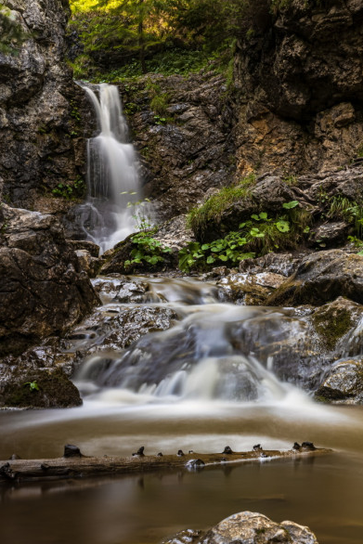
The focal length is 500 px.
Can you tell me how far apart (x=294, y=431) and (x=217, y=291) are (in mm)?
4938

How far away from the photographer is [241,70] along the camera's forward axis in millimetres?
14867

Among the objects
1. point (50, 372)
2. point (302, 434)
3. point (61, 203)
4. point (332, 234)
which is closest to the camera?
point (302, 434)

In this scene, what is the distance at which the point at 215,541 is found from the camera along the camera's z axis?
168 cm

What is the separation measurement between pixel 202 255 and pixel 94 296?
12.4 ft

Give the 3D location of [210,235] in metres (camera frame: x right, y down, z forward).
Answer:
(0.66, -0.84, 11.42)

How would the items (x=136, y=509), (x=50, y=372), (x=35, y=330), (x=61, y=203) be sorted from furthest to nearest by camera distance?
(x=61, y=203) > (x=35, y=330) > (x=50, y=372) > (x=136, y=509)

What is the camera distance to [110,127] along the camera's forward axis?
16518mm

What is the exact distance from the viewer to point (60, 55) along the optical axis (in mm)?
15612

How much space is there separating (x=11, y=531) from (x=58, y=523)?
181mm

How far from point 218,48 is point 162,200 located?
7.25 meters

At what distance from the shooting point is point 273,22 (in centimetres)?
1328

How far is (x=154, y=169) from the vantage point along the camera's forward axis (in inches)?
629

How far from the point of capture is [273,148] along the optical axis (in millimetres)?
14125

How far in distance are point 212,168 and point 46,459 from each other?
13822 millimetres

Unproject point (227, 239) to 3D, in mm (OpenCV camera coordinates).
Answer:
(1038, -716, 11086)

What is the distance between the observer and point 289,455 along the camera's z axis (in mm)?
3059

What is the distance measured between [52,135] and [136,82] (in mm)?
4366

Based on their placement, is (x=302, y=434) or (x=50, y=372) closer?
(x=302, y=434)

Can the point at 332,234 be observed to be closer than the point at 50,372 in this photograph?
No

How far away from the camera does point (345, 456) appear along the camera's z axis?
3.12 meters

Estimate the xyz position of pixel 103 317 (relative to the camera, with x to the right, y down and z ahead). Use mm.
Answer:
(-1105, 652, 7066)

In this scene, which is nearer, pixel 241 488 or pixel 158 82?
pixel 241 488
